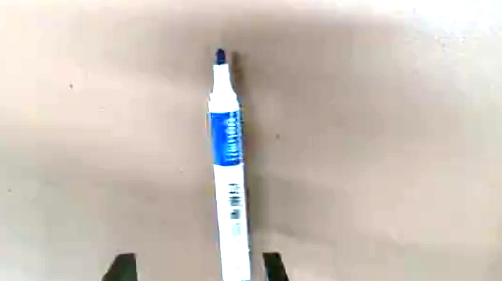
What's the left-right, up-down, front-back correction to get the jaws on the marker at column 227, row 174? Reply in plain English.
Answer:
1.1cm to the right, 3.1cm up and 3.9cm forward.
